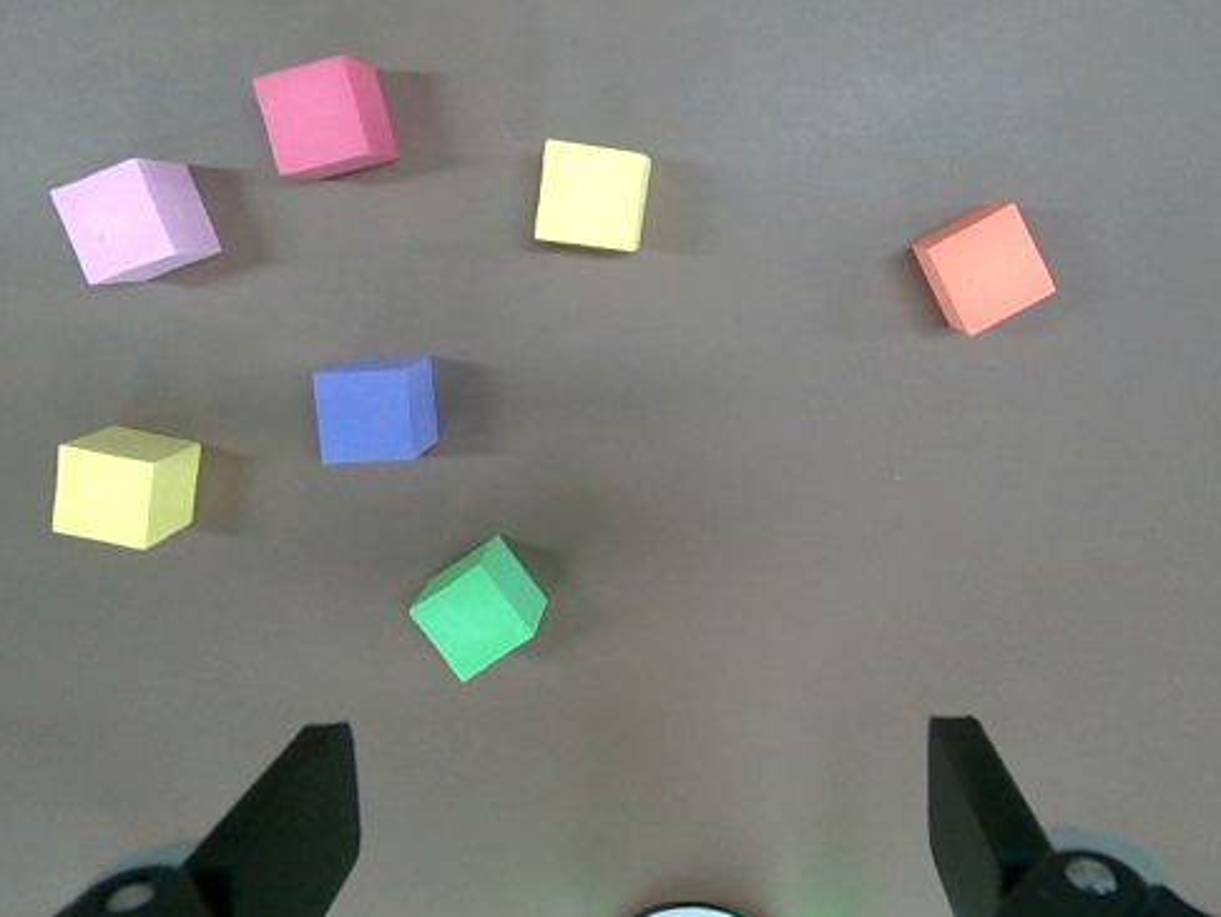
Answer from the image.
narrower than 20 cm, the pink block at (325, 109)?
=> Yep.
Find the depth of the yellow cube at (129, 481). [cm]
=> 62.1 cm.
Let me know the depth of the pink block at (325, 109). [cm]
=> 58.5 cm.
